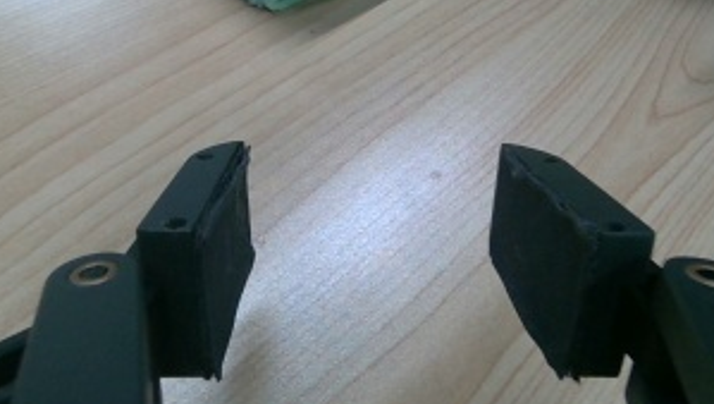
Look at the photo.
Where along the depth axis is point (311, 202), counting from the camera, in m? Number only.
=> 0.148
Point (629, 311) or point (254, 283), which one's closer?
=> point (629, 311)
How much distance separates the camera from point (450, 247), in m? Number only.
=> 0.145
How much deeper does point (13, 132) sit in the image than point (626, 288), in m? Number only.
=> 0.078
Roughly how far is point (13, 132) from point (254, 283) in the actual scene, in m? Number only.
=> 0.088
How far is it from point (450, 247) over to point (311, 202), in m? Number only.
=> 0.041
